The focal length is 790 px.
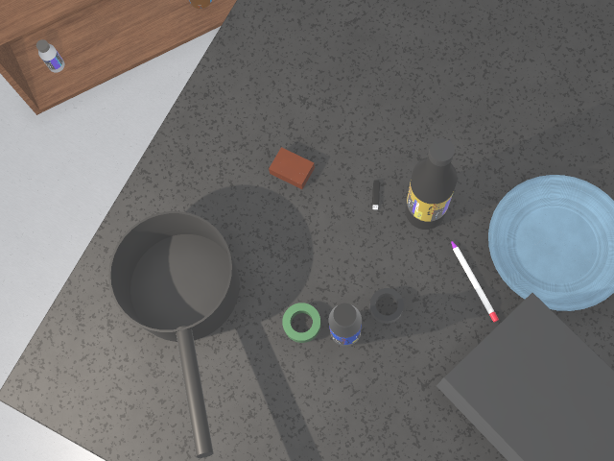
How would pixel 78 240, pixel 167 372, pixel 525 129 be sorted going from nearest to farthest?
pixel 167 372
pixel 525 129
pixel 78 240

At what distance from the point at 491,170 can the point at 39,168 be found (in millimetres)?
1272

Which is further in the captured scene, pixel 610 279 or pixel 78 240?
pixel 78 240

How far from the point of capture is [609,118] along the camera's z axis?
121.0cm

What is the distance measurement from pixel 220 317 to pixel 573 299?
498 millimetres

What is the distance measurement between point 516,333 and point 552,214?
0.23 meters

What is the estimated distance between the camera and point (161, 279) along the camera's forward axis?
1169mm

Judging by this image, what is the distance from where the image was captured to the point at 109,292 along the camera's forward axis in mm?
1171

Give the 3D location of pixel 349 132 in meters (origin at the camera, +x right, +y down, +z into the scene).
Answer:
(0.066, -0.153, 1.227)

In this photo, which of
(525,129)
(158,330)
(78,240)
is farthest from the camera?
(78,240)

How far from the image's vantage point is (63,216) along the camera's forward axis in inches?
78.00

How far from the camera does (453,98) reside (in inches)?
48.59

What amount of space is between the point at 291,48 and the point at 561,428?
702mm

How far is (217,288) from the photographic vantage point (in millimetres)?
1160

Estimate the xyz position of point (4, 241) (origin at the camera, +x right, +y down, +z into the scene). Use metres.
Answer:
(-0.754, 0.027, 1.970)

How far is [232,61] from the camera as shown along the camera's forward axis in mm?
1274

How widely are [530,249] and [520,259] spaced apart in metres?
0.02

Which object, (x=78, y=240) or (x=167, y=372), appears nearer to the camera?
(x=167, y=372)

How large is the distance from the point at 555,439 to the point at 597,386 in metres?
0.09

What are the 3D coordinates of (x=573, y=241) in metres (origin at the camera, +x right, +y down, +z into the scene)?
(0.388, 0.016, 1.152)

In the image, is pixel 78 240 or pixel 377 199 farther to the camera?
pixel 78 240

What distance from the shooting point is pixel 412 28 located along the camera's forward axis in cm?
127.5

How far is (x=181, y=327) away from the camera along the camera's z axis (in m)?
1.05
